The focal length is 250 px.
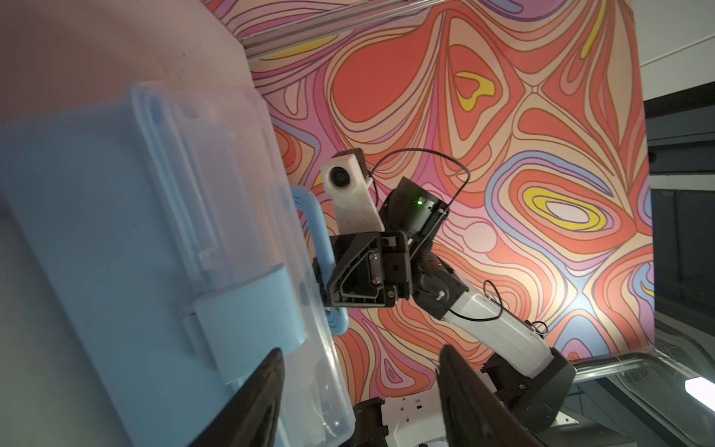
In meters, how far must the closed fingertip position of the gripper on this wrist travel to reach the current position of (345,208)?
0.175

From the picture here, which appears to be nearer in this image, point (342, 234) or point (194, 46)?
point (342, 234)

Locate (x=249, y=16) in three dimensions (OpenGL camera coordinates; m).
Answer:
(-0.245, 0.421, -0.553)

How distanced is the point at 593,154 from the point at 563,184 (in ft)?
0.321

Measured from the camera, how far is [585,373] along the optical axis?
73.1 cm

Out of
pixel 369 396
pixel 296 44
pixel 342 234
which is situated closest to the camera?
pixel 342 234

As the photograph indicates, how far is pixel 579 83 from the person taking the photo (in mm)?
634

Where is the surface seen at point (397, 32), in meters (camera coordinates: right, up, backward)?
(0.096, 0.446, -0.635)

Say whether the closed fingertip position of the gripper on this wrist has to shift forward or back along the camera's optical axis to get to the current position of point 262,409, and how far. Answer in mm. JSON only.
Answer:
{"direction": "back", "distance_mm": 22}

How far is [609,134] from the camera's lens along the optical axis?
64.5cm

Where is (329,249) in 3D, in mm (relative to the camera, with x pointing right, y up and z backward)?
(-24, -22, -196)

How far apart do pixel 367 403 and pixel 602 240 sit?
0.742m

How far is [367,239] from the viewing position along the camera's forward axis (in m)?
0.234

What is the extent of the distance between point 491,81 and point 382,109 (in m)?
0.287

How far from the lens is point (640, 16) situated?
0.622 metres

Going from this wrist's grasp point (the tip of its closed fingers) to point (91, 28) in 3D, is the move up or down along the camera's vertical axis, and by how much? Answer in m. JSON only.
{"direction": "up", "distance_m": 0.209}

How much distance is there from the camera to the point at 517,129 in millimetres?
655

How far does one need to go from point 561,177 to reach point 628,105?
22.5cm

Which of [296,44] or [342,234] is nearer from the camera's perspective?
[342,234]

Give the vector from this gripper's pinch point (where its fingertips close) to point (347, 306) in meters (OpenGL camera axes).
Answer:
(-0.010, -0.017, -0.115)

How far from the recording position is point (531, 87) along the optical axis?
64.0 cm

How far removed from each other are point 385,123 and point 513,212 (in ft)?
1.372

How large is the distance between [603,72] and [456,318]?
731mm

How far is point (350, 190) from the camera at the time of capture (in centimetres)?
24.6

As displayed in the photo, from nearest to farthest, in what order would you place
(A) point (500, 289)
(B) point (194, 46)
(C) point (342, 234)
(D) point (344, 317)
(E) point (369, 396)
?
(D) point (344, 317) → (C) point (342, 234) → (B) point (194, 46) → (A) point (500, 289) → (E) point (369, 396)

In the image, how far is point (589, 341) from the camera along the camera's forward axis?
740 mm
